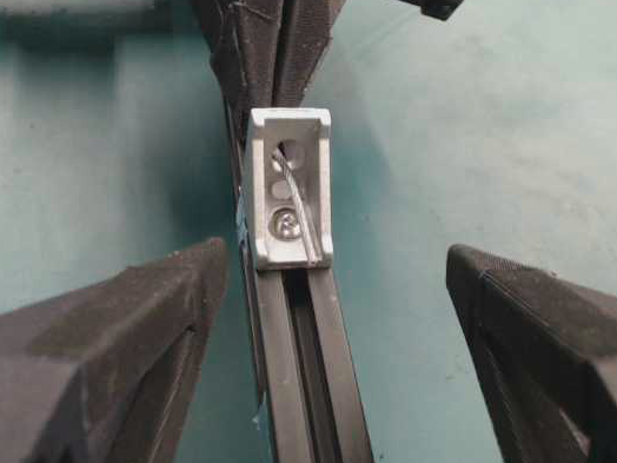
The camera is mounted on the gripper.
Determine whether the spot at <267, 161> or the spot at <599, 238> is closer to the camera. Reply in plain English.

The spot at <267, 161>, by the look of it.

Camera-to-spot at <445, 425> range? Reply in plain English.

The spot at <445, 425> sits about 201 mm away.

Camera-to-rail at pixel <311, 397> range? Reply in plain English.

I'd estimate 162 mm.

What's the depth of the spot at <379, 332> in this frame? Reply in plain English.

I'd say 218 mm.

